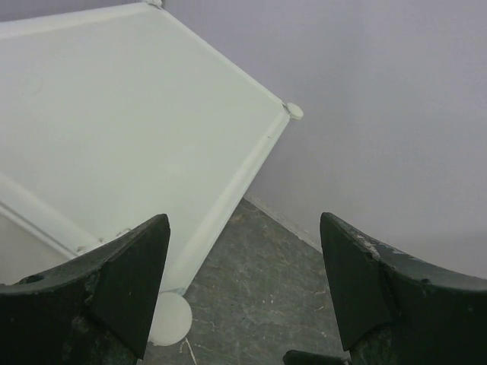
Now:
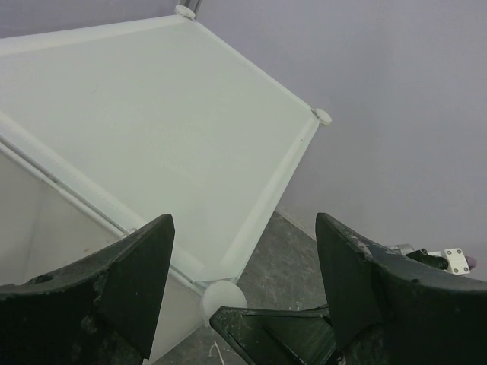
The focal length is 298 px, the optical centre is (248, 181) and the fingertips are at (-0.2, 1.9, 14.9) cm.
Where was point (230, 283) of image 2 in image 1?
[175, 295]
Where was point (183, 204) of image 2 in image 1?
[134, 211]
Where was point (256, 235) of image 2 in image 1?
[212, 238]
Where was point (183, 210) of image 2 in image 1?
[134, 217]
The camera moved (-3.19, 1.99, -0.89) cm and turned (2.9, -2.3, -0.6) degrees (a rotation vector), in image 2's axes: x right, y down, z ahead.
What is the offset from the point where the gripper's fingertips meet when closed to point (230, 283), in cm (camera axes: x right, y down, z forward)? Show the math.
In image 1: (175, 295)
Lens distortion: small
Corrected for the turn = (175, 295) rotated by (-2.9, 2.3, 0.6) degrees = (185, 311)
Parallax in x = 185 - 230 = -45 px
Pixels from centre = 185 - 248 = -63 px
Depth = (focal length × move right - pixels from centre × move ahead) / parallax = (298 × (-3.19) - (-63) × (-0.89)) / (-45) = (-950.62 - 56.07) / (-45) = -1006.69 / (-45) = 22.4 cm
Right of the camera = (x - centre x) × depth / focal length = (230 - 248) × 22.4 / 298 = -1.4 cm
Down from the camera = (y - centre y) × depth / focal length = (283 - 181) × 22.4 / 298 = 7.7 cm
From the fingertips = (right, down, depth) - fingertips = (-1.4, 7.7, 22.4) - (-0.2, 1.9, 14.9) = (-1.2, 5.8, 7.5) cm
Would closing now pinch that exact spot? no
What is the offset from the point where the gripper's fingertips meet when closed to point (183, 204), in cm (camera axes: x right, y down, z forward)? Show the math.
In image 1: (134, 211)
Lens distortion: small
Corrected for the turn = (134, 211) rotated by (-2.9, 2.3, 0.6) degrees = (146, 225)
Parallax in x = 146 - 183 = -37 px
Pixels from centre = 146 - 248 = -102 px
Depth = (focal length × move right - pixels from centre × move ahead) / parallax = (298 × (-3.19) - (-102) × (-0.89)) / (-37) = (-950.62 - 90.78) / (-37) = -1041.4 / (-37) = 28.1 cm
Right of the camera = (x - centre x) × depth / focal length = (183 - 248) × 28.1 / 298 = -6.1 cm
Down from the camera = (y - centre y) × depth / focal length = (204 - 181) × 28.1 / 298 = 2.2 cm
From the fingertips = (right, down, depth) - fingertips = (-6.1, 2.2, 28.1) - (-0.2, 1.9, 14.9) = (-5.9, 0.3, 13.2) cm
Would closing now pinch that exact spot? no
